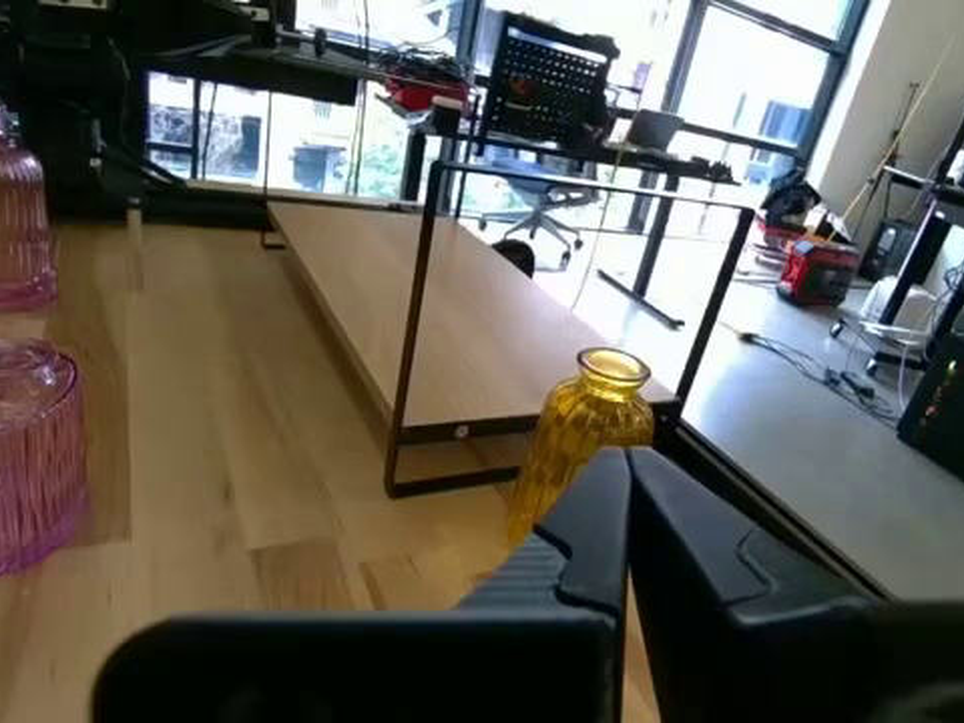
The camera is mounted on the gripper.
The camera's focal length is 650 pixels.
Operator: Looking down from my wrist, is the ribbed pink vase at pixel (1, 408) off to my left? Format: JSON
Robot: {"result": true}
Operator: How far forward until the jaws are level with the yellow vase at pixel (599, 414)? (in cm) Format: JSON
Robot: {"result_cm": 18.2}
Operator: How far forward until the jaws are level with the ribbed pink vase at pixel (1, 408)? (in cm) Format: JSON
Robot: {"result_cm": 11.9}
